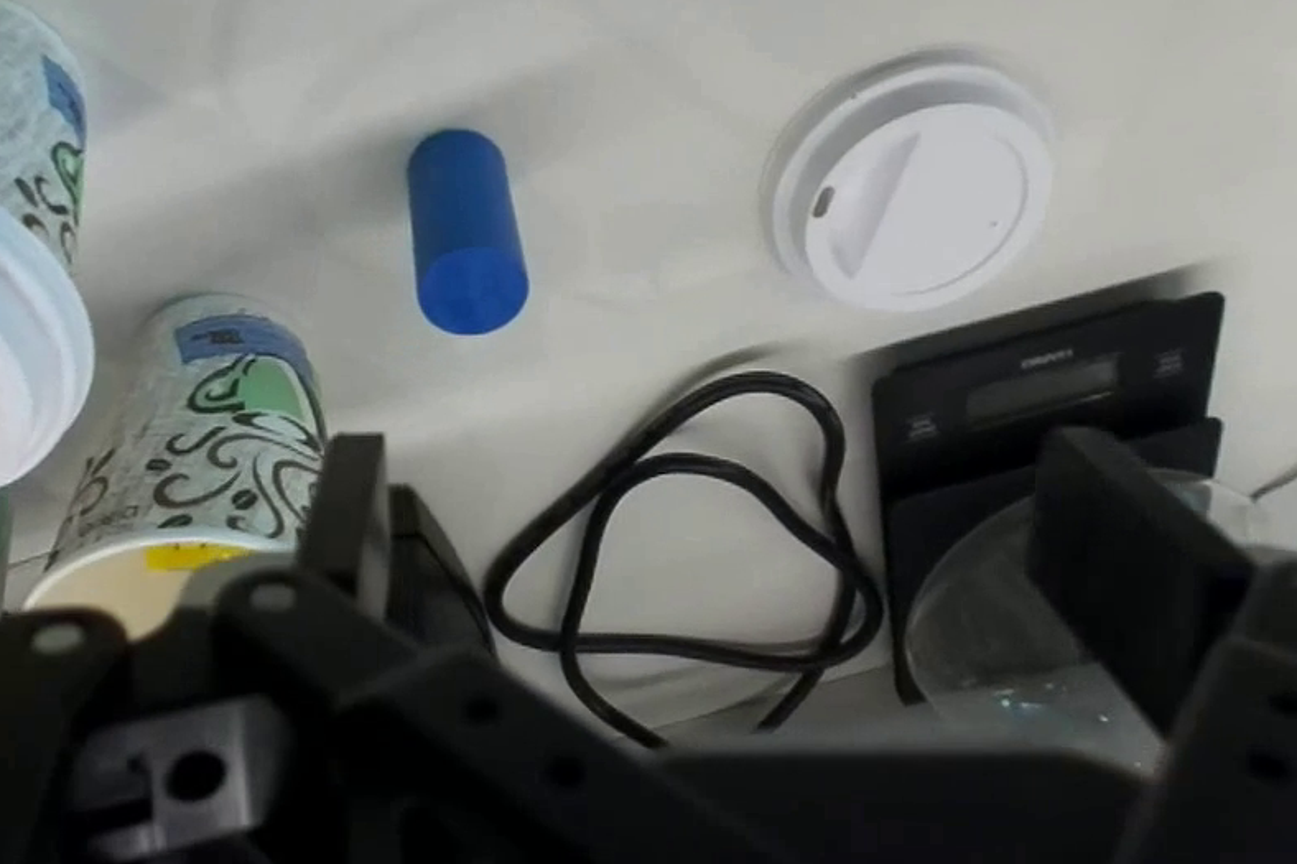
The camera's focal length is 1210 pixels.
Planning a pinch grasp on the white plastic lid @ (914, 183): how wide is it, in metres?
0.084 meters.

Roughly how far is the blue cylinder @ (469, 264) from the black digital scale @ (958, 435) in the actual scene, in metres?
0.215 meters.

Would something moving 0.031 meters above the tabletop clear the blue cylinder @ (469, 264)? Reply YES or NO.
NO.

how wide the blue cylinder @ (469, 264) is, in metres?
0.028 meters.

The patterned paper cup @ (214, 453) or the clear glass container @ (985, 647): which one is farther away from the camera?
The clear glass container.

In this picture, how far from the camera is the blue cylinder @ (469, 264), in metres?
0.312 meters.

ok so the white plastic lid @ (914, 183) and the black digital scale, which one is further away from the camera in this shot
The black digital scale.

